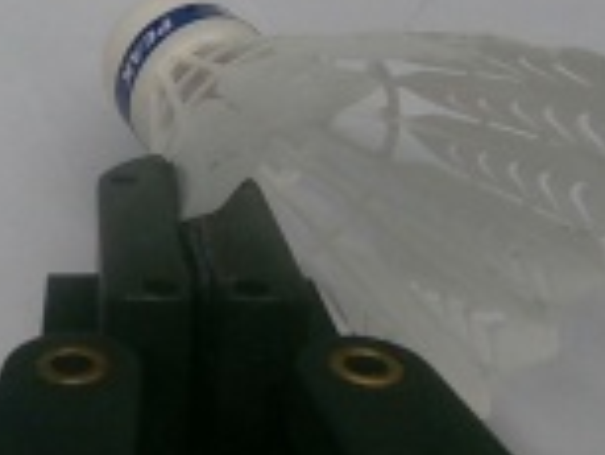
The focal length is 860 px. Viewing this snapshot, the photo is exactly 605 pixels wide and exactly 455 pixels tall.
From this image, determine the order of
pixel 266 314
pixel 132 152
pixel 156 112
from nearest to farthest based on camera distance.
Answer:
pixel 266 314 → pixel 156 112 → pixel 132 152

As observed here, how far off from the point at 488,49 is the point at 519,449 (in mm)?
63

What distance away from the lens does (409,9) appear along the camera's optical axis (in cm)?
18.6

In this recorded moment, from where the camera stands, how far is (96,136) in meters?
0.16

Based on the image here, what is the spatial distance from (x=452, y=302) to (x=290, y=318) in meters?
0.06

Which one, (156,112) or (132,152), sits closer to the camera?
(156,112)

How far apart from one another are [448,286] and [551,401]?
2.9 cm

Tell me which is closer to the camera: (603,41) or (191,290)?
(191,290)

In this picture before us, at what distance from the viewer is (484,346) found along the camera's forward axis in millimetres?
134

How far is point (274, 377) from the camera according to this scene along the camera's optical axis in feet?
0.27

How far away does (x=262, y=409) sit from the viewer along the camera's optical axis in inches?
3.21

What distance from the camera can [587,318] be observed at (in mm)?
159

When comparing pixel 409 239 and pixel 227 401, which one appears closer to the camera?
pixel 227 401

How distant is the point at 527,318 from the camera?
0.14 metres

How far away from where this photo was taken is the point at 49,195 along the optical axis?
6.14 inches

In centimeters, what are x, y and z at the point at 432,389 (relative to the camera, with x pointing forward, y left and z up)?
(7.5, -1.0, -1.3)

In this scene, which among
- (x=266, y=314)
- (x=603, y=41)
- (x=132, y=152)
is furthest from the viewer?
(x=603, y=41)

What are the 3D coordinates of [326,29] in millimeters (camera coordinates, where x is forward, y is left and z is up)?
(181, -4, 41)

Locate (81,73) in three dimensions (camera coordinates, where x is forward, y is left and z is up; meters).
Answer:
(0.169, 0.045, 0.031)

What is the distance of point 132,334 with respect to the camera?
7.9 cm

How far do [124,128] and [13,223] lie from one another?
2.9 cm
